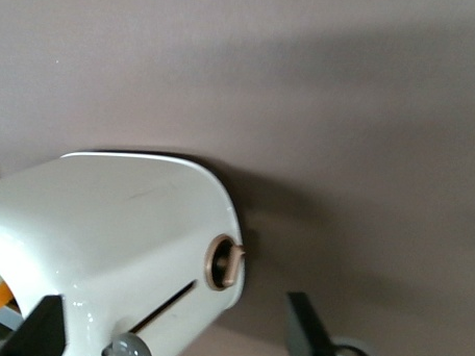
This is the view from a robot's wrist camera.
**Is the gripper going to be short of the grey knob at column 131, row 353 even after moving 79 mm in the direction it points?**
Nope

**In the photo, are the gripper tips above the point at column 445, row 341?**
Yep

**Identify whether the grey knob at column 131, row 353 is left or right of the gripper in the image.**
Left

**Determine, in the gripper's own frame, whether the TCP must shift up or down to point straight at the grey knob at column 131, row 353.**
Down

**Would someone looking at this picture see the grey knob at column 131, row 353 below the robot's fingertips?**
Yep

